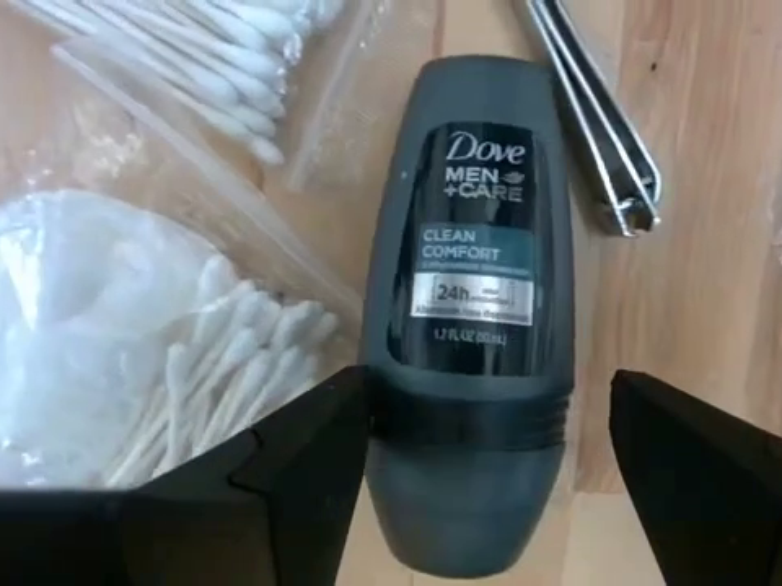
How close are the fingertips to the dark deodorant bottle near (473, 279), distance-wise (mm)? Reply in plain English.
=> The dark deodorant bottle near (473, 279) lies roughly 23 mm from the fingertips.
